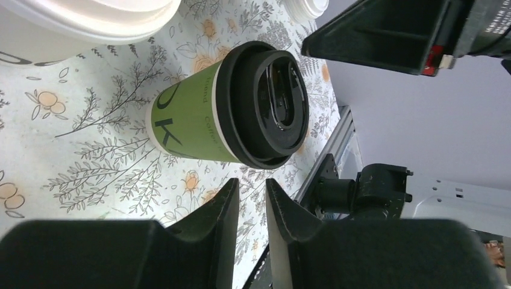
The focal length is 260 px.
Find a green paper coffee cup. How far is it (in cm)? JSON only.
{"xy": [229, 115], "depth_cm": 15.4}
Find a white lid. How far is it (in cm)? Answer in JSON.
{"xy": [111, 21], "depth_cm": 9.4}
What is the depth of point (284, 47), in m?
0.435
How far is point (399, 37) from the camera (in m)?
0.179
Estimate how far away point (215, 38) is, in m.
0.303
